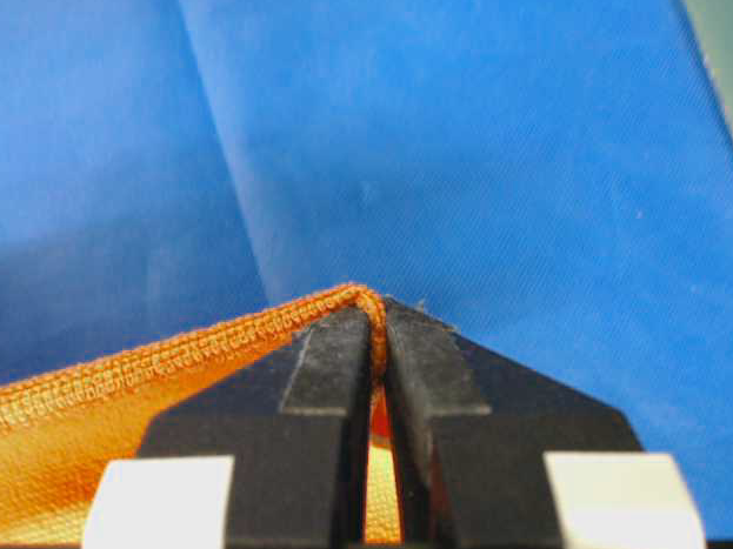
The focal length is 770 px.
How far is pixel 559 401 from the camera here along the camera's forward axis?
9.0 cm

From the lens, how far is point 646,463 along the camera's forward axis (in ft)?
0.25

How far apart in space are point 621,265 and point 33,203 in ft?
0.63

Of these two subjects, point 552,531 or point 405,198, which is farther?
point 405,198

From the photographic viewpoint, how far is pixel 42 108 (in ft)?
0.79

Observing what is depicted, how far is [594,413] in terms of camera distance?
85 millimetres

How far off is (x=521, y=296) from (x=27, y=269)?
15.4cm

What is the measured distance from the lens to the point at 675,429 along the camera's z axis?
25.0 centimetres

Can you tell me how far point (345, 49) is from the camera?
0.27 meters

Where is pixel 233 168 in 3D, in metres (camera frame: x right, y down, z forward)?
(-0.043, -0.034, 0.247)

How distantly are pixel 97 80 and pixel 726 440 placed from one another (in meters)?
0.24

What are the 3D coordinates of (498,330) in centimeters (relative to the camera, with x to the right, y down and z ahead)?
(4.2, 1.8, 24.5)

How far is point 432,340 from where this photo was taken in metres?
0.12

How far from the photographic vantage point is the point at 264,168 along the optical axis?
249 millimetres

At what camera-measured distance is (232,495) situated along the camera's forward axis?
76 mm

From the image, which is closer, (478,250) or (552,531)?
(552,531)

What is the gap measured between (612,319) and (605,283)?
0.01 meters

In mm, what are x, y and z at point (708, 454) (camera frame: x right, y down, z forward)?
(112, 59, 250)

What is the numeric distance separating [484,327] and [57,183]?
0.461 feet

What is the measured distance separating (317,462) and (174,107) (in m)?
0.19

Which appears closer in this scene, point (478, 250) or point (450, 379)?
point (450, 379)
